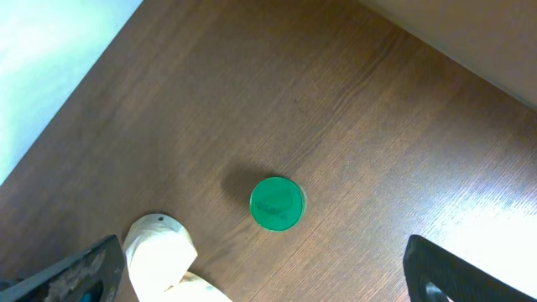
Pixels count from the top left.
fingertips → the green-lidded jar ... 23.9 cm
